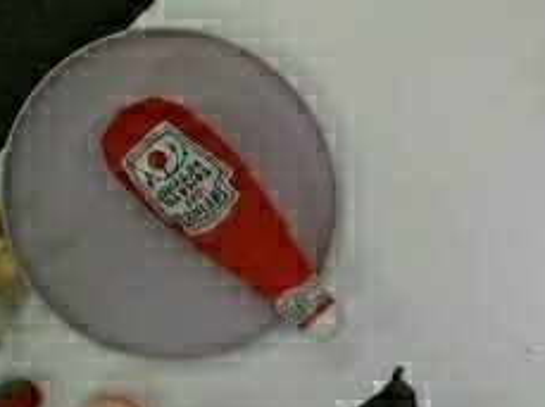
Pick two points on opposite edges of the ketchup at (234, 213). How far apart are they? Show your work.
Actual size: about 6.1 cm
Endpoints: (200, 248), (260, 187)
Apparent size = sqrt((260 - 200)^2 + (248 - 187)^2) = 86 px
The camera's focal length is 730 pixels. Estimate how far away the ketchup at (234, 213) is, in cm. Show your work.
Depth = focal length * actual size / apparent size = 730 * 6.1 / 86 = 51.8 cm
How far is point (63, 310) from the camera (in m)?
0.55
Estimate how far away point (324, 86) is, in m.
0.56
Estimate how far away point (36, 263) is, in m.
0.55
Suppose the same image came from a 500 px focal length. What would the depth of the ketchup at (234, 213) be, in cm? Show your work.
Depth = focal length * actual size / apparent size = 500 * 6.1 / 86 = 35.5 cm
